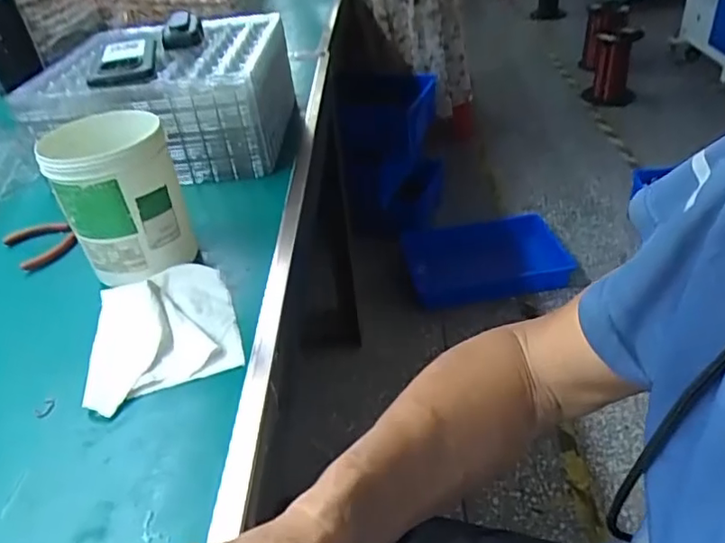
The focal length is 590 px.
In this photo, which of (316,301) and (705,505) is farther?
(316,301)

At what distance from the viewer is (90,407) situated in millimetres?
436

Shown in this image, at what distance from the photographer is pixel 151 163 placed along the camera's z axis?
507 millimetres

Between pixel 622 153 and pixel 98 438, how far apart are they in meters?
2.475

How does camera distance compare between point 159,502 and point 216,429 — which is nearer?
point 159,502

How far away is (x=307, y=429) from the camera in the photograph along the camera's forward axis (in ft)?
4.265

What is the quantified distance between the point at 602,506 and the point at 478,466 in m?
0.916

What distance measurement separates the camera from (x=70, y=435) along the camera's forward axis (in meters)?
0.426

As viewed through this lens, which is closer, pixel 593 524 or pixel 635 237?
pixel 593 524

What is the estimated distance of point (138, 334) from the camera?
48.7 centimetres

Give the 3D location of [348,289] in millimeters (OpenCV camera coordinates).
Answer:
(-33, 43, 1407)

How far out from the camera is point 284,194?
71.4 cm

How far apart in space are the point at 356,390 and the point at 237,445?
0.518m

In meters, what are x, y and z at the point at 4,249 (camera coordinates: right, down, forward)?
(-0.383, -0.023, 0.633)

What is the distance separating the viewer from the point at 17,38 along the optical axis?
2.956 ft

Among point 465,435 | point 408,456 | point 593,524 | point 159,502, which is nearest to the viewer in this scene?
point 408,456

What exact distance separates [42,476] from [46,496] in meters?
0.018

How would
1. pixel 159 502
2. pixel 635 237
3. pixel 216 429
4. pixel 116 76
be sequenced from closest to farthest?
pixel 159 502 < pixel 216 429 < pixel 116 76 < pixel 635 237

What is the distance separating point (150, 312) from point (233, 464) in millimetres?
476

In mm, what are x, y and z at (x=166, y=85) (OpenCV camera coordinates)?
(-222, -210, 667)

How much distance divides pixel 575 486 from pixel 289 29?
1164 mm

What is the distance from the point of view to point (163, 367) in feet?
1.529

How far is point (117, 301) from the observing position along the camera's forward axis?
51.4cm
